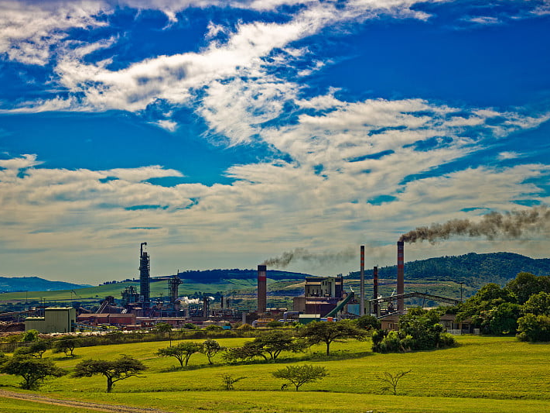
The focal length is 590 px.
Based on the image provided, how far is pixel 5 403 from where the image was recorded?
58.0 metres

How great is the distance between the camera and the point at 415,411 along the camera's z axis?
54.3 m

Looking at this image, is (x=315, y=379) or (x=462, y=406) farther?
(x=315, y=379)

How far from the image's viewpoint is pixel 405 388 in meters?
70.2

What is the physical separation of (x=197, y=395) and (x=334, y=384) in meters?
17.9

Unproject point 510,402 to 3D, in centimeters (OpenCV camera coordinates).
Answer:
(2481, 2060, 6150)

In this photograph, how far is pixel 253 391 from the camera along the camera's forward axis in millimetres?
72831

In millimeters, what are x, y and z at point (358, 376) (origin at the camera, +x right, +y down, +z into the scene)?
(11080, 22587, 77713)

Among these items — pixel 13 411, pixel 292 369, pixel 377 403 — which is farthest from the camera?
pixel 292 369

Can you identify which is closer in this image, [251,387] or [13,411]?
[13,411]

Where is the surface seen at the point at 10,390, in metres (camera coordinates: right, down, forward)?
(-32.96, 22.96, 73.40)

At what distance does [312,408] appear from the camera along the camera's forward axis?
185 ft

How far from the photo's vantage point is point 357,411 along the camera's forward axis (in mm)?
54524

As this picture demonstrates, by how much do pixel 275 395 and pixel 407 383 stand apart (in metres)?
17.1

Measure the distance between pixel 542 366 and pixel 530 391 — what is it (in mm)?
11727

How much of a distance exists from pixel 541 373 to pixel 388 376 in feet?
60.8

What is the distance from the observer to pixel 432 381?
72765 mm

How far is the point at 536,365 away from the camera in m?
77.3

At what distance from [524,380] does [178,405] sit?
135ft

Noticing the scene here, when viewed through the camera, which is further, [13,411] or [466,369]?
[466,369]

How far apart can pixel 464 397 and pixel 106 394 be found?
42.2 meters

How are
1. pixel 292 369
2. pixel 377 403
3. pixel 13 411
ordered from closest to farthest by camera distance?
pixel 13 411, pixel 377 403, pixel 292 369

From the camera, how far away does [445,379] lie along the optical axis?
241 ft
